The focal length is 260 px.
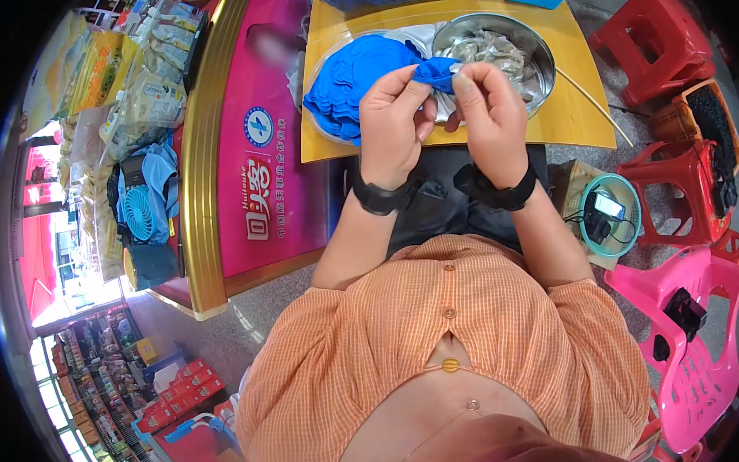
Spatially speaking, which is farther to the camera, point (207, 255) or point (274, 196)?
point (274, 196)

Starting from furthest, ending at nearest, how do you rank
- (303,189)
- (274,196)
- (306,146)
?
(303,189), (274,196), (306,146)

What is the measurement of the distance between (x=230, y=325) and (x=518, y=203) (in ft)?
4.983

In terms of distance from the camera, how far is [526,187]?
0.225m

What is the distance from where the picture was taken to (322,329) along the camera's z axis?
0.834 feet

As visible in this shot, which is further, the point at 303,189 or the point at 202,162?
the point at 303,189

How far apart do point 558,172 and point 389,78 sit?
756mm

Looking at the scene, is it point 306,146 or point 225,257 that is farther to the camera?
point 306,146

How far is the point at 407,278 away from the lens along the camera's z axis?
0.290 m

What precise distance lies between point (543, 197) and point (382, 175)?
182 millimetres

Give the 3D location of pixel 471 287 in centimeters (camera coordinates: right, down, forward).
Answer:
(10.7, 5.9, 24.8)

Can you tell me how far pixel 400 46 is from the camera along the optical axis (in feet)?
1.178

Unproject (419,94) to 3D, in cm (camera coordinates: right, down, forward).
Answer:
(4.6, -13.0, 21.3)

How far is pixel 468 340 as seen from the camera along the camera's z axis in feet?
0.654

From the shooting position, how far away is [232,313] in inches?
49.02

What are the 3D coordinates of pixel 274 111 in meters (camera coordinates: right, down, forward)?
(-0.230, -0.287, 0.536)

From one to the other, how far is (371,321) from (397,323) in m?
0.028

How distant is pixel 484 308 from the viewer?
0.224 meters

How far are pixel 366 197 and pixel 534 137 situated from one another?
29.4 centimetres

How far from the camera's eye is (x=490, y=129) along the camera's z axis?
7.71 inches

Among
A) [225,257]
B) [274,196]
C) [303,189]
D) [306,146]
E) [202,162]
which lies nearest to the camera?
[202,162]

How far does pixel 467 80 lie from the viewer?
18.9 centimetres

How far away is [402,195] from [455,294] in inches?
4.71
